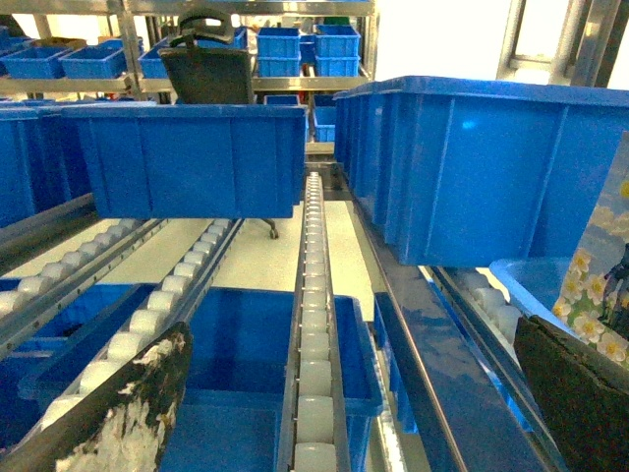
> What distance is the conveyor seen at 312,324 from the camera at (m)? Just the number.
0.340
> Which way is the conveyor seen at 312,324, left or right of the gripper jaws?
left
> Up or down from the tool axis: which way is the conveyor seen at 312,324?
down
